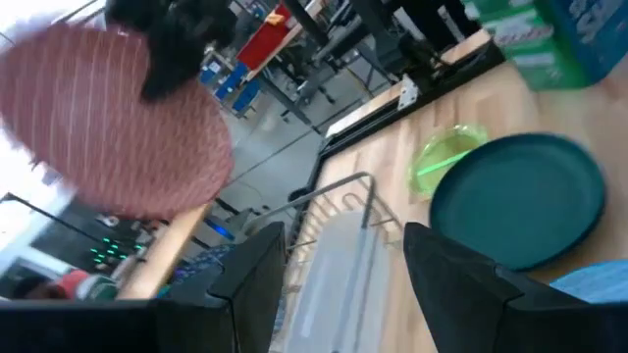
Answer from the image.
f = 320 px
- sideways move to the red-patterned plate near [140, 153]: 18.4 cm left
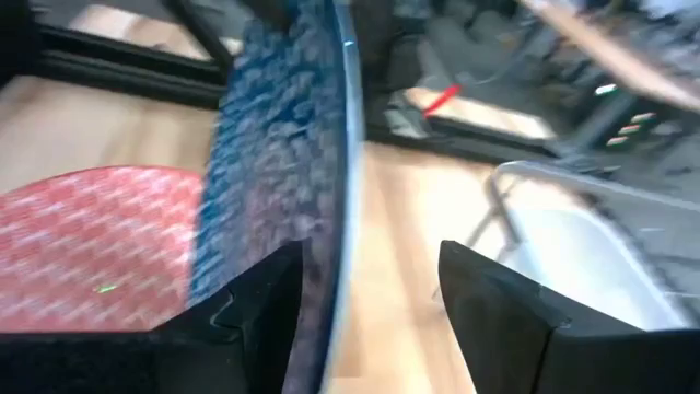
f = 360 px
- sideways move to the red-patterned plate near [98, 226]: 17.8 cm left
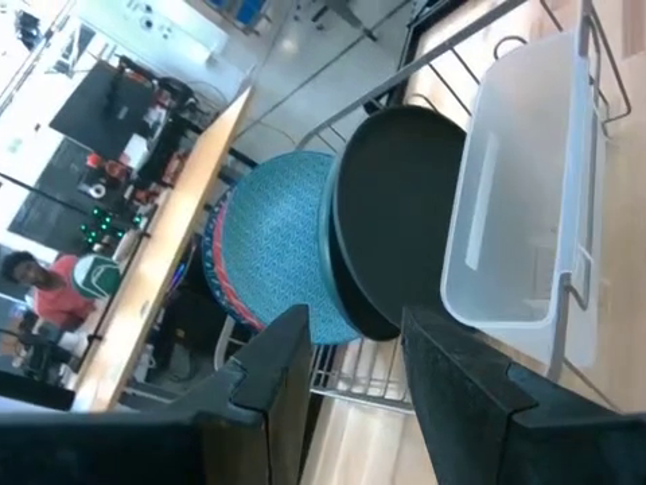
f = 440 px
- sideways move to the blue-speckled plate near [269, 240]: 6.2 cm left
